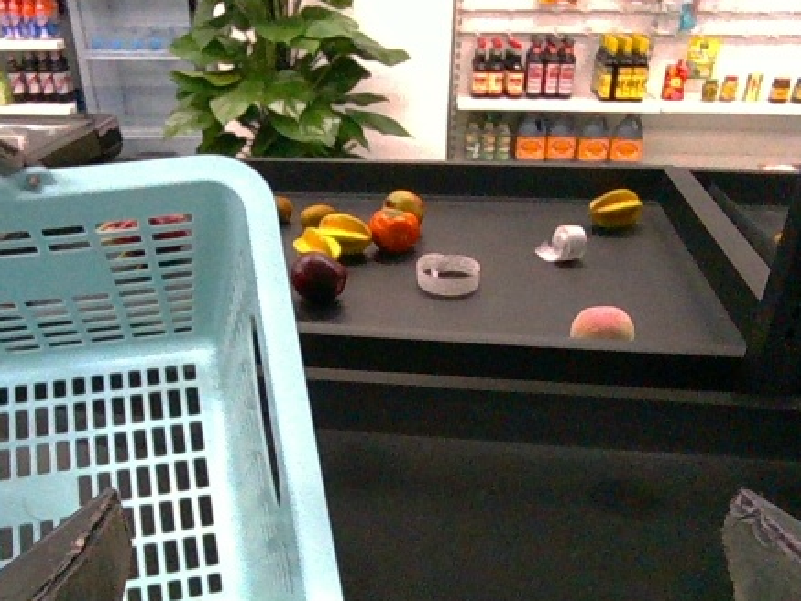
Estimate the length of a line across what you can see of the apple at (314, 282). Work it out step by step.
Physical span ≈ 7.4 cm
Edges: (306, 299), (327, 256)
Apparent span = √((327 - 306)² + (299 - 256)²) = 48 px
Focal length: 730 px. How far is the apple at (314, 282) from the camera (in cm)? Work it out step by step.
Depth = focal length × physical span / apparent span = 730 × 7.4 / 48 = 112.5 cm
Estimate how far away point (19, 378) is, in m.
0.52
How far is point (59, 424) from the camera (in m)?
0.53
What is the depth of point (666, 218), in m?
1.39
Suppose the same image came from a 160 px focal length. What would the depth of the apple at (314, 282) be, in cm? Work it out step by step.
Depth = focal length × physical span / apparent span = 160 × 7.4 / 48 = 24.7 cm
